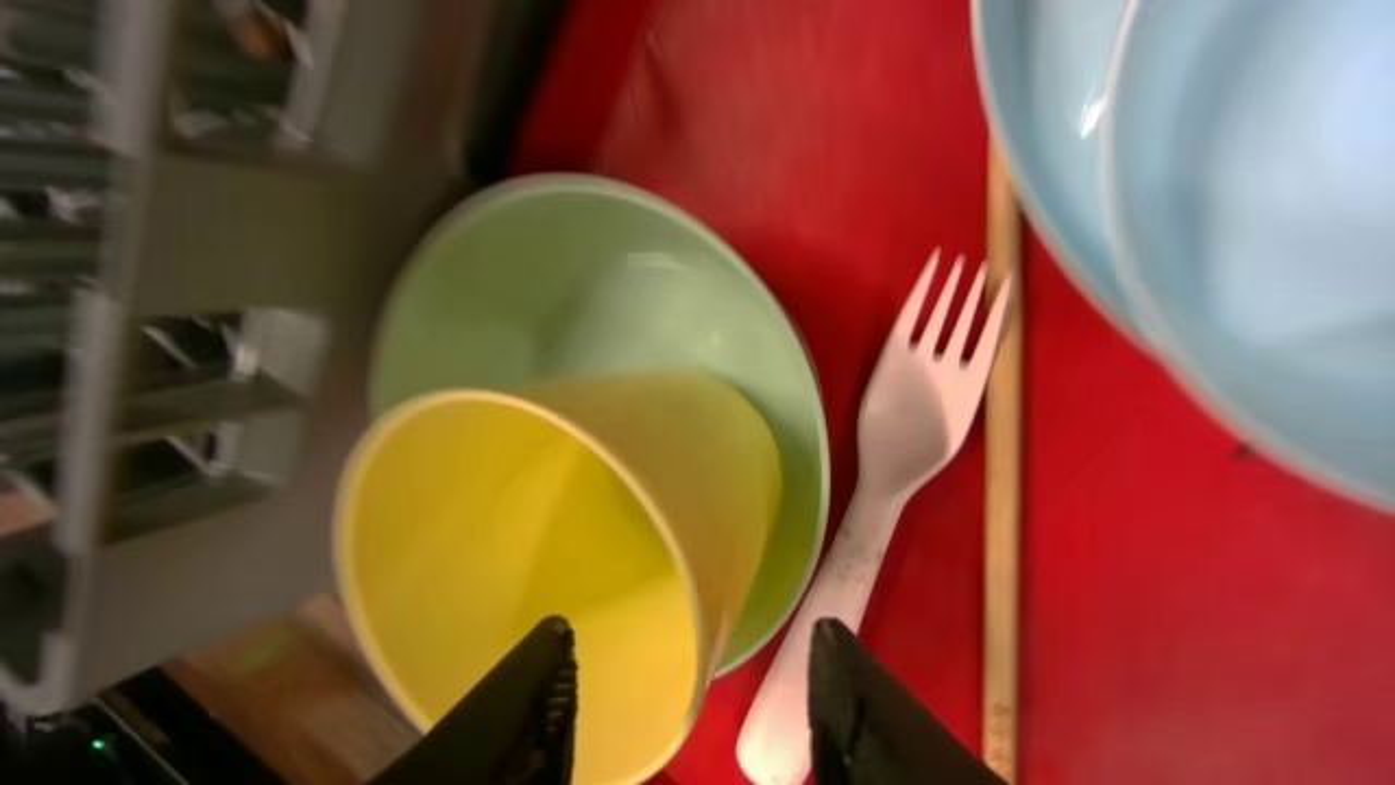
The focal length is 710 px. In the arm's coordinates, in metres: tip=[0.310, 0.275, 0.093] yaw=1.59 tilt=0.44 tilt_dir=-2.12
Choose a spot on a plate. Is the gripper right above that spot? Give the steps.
Plate: at (569, 282)
Spot straight below the gripper: (732, 591)
Gap right in the image ≈ -0.066 m
Gap up in the image ≈ 0.044 m
Image right, in the arm's axes = (cos(yaw), sin(yaw)) = (cos(1.59), sin(1.59)) = (-0.019, 1.000)
Image up, in the arm's axes = (-sin(yaw), cos(yaw)) = (-1.000, -0.019)
Move = gap right × image right + gap up × image up = -0.066 × (-0.019, 1.000) + 0.044 × (-1.000, -0.019) = (-0.043, -0.067) m
Target = tip + move = (0.310, 0.275) + (-0.043, -0.067) = (0.267, 0.208) m
Length of the move = √((-0.043)² + (-0.067)²) = 0.080 m
Lined up (within 0.02 m)? 0.080 ≥ 0.02, so no
